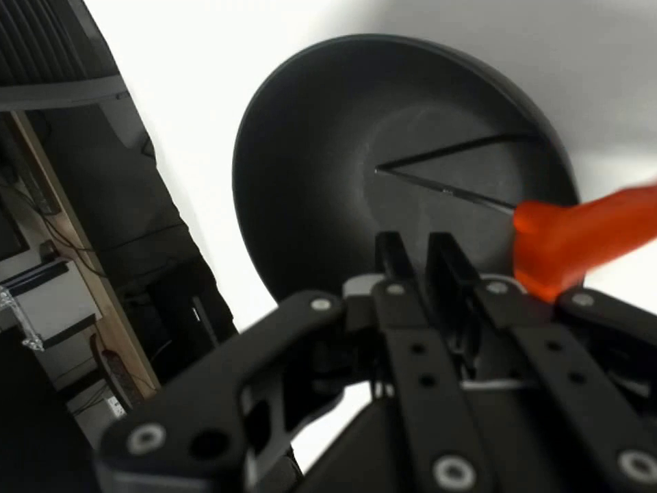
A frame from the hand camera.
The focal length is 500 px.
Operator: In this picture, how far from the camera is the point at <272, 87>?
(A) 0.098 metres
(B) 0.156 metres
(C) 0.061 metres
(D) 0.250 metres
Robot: (D) 0.250 metres
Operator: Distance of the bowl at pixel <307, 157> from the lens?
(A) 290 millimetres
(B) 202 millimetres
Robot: (A) 290 millimetres
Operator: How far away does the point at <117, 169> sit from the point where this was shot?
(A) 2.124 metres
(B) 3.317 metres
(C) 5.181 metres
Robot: (A) 2.124 metres
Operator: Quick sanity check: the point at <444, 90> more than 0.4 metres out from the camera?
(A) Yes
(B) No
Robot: (B) No
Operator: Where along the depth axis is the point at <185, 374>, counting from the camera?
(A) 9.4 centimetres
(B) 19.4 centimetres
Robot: (A) 9.4 centimetres
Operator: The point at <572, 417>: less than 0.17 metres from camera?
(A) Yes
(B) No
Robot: (A) Yes
